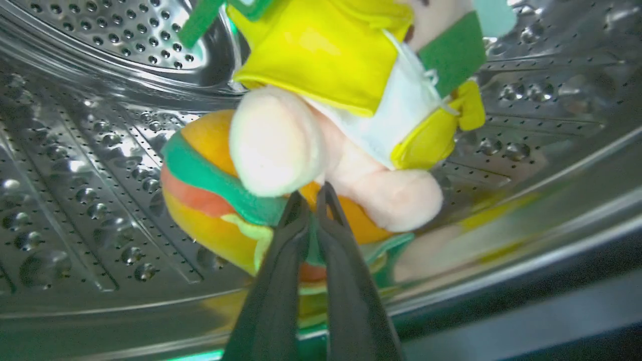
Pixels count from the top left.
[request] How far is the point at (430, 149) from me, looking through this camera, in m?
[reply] 0.109 m
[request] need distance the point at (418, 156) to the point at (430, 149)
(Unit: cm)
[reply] 0.7 cm
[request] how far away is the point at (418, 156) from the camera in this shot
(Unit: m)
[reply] 0.108 m
